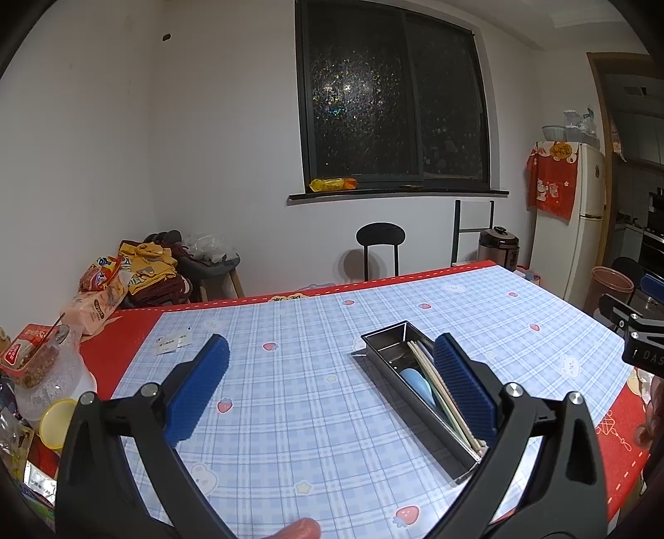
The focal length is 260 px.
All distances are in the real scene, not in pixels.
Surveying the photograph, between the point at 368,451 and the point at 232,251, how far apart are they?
3.432ft

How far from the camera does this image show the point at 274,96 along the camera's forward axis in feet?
3.60

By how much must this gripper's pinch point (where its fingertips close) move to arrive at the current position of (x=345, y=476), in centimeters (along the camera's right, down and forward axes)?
(1.5, 20.3, 8.6)

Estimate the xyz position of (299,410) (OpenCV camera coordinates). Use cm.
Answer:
(-4.6, 20.4, 31.8)

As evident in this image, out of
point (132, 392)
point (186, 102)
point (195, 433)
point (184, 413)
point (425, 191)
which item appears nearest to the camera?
point (184, 413)

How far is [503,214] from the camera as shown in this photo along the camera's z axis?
1.61m

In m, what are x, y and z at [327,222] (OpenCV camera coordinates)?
(-0.027, -0.234, 1.372)

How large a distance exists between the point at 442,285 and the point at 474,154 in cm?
147.0

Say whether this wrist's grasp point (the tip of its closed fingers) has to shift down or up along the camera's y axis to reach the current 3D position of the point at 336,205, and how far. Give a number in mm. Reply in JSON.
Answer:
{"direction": "up", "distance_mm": 360}

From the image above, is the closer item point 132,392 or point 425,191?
point 132,392

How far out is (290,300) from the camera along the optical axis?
2.095 ft

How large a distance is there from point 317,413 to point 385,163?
144.3 centimetres

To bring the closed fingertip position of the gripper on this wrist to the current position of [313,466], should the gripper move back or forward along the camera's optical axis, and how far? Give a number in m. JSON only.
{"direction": "forward", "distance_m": 0.101}

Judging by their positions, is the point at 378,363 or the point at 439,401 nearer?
the point at 439,401

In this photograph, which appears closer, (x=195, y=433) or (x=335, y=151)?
(x=195, y=433)

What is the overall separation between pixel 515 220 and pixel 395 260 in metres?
1.25

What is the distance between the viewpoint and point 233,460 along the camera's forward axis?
23.1 cm

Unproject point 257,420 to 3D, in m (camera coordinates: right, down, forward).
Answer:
(-0.104, 0.215, 0.299)

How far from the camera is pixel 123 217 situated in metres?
0.82

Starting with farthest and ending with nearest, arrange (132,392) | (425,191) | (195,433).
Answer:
(425,191), (132,392), (195,433)

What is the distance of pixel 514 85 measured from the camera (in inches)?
48.79

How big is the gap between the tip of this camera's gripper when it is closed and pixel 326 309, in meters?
0.46

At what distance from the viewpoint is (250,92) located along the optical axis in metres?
1.06

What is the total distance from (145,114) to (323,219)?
3.935ft

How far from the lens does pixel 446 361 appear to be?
9.1 centimetres

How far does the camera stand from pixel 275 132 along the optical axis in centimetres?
116.4

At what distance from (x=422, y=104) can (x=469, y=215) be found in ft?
2.67
